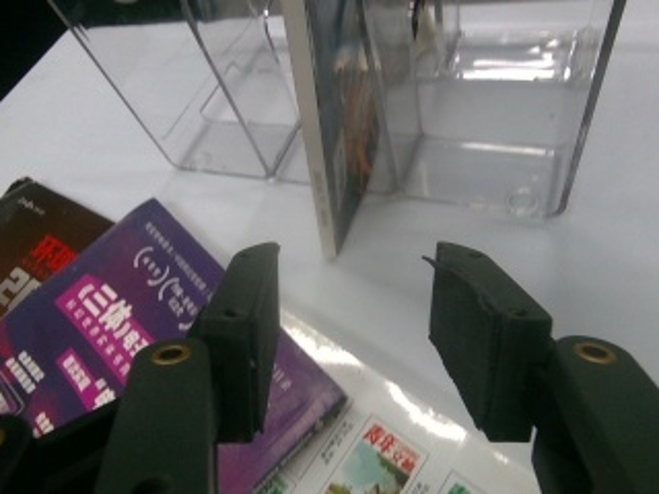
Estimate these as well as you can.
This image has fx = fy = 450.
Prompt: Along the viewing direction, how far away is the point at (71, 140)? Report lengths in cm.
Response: 35.5 cm

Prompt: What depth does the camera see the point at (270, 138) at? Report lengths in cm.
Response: 26.1 cm

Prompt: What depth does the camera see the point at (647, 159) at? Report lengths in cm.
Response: 22.0 cm

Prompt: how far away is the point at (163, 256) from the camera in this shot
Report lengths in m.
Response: 0.238 m

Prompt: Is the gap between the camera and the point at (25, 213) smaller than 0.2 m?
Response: No

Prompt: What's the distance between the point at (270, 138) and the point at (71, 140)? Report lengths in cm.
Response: 20.0 cm

